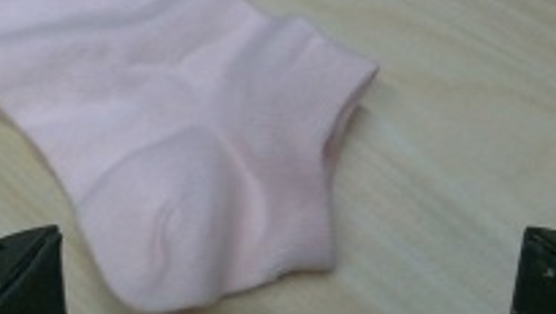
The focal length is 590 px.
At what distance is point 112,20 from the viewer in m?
0.184

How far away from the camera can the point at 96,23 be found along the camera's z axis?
184 millimetres

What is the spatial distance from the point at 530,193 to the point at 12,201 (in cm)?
14.6

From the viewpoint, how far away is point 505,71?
0.183 m

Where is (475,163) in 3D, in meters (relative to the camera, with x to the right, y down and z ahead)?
(0.055, 0.002, 0.170)

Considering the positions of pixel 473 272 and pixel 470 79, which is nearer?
pixel 473 272

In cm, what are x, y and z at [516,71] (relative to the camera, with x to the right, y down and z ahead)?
(7.0, -2.5, 18.3)

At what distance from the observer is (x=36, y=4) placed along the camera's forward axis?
0.193 m

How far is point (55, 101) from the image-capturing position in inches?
6.86

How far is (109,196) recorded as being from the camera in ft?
0.511

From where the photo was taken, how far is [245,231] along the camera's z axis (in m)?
0.154

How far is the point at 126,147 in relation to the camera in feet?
0.546

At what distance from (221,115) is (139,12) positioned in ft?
0.157

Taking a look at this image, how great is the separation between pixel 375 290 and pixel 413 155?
0.134 ft

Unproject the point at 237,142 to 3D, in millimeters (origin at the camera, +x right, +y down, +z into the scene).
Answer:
(-11, -4, 162)

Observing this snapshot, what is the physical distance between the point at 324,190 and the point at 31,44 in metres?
0.099

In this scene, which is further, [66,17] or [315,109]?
[66,17]

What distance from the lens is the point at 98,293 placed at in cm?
15.4

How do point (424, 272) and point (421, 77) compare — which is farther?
point (421, 77)

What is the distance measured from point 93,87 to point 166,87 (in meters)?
0.022

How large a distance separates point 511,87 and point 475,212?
0.041 metres
